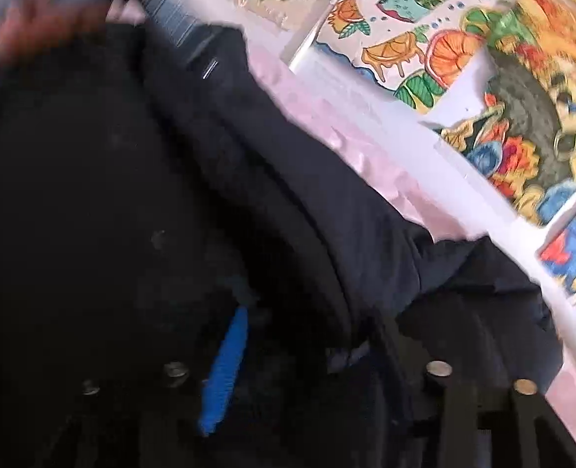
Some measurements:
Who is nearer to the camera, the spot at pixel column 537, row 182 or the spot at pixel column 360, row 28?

spot at pixel column 537, row 182

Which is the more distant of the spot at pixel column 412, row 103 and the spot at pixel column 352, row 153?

spot at pixel column 412, row 103

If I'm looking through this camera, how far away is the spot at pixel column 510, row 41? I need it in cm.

30

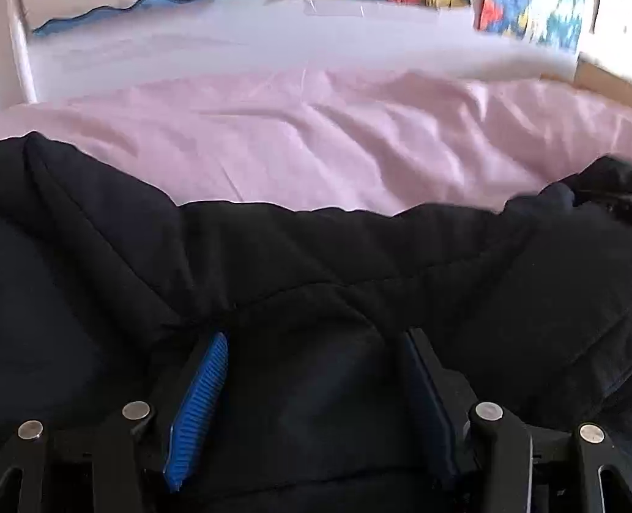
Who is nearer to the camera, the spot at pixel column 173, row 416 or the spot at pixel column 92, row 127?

spot at pixel column 173, row 416

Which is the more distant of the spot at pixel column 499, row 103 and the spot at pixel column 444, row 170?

spot at pixel column 499, row 103

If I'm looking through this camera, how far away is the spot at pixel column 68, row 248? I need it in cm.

12

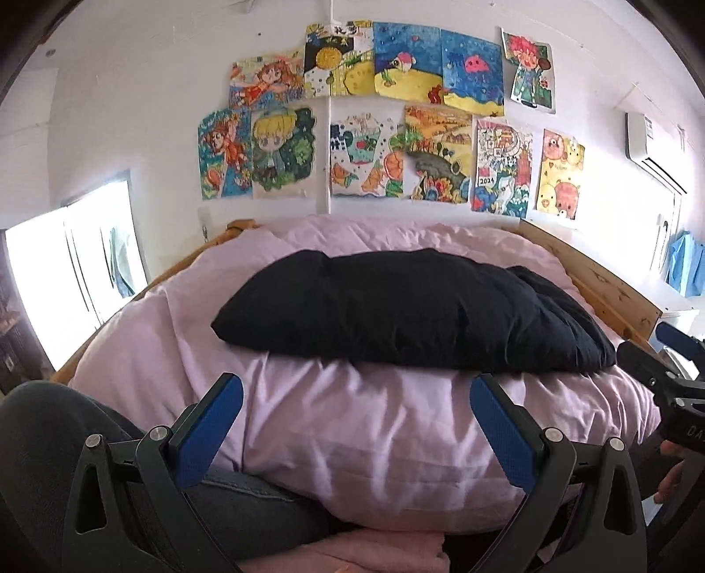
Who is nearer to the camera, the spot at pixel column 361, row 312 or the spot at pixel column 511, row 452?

spot at pixel column 511, row 452

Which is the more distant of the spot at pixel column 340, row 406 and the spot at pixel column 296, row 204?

spot at pixel column 296, row 204

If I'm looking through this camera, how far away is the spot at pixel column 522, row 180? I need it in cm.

87

